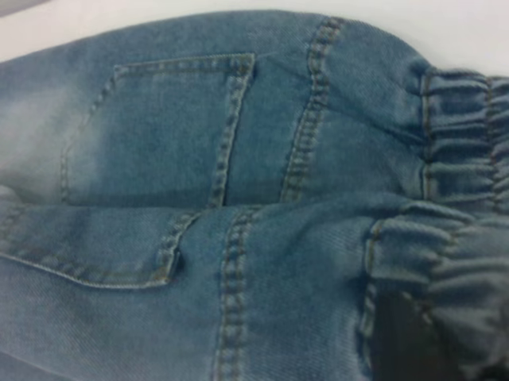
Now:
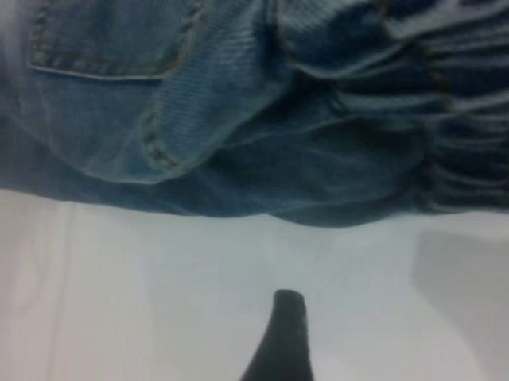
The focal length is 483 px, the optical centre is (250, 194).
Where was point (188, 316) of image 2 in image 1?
out of view
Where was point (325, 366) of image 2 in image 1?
out of view
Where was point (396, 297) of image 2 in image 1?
out of view
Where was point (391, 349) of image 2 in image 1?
out of view
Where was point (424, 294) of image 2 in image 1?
out of view
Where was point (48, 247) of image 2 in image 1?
out of view
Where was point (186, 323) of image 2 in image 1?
out of view
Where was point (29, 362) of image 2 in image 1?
out of view
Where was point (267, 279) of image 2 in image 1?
out of view
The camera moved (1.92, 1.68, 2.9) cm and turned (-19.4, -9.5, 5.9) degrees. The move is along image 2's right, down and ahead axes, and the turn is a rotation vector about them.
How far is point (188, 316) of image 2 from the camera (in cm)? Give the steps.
Same point in image 1: out of view, so can't triangulate
Depth ~ 27.3 cm
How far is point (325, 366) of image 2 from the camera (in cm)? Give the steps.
Same point in image 1: out of view, so can't triangulate
Depth ~ 22.2 cm
